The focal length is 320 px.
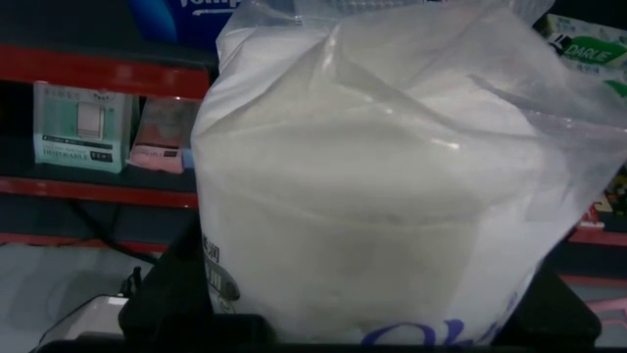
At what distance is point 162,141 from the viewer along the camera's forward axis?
2.425ft

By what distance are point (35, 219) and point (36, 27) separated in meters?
0.944

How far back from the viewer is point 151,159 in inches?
28.69

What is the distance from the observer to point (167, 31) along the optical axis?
349 mm

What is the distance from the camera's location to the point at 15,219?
102.0 cm

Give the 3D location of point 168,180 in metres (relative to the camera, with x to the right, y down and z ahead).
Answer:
(-0.333, 0.008, 0.745)

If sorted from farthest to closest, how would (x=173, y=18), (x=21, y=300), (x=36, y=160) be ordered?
1. (x=21, y=300)
2. (x=36, y=160)
3. (x=173, y=18)

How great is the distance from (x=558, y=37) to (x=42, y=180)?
0.956 meters

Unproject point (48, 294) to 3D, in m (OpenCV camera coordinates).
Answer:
(-0.835, 0.370, 1.014)

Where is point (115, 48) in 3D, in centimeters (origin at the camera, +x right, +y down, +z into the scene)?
(-21.7, -14.2, 35.1)

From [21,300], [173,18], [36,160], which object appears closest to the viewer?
[173,18]

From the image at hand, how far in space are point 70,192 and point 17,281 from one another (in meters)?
0.585

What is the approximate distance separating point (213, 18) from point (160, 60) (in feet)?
0.264

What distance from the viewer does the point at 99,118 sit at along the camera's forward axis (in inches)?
27.28

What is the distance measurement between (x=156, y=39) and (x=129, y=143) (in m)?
0.463

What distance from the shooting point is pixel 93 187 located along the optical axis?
715mm

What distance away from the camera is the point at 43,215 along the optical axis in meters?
1.026

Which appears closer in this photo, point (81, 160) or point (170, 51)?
point (170, 51)

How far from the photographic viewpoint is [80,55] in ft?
1.138

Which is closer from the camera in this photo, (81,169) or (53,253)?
(81,169)

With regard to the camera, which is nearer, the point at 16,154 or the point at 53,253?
the point at 16,154

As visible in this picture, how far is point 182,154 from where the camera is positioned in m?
0.733

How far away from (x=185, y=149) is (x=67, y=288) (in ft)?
2.317
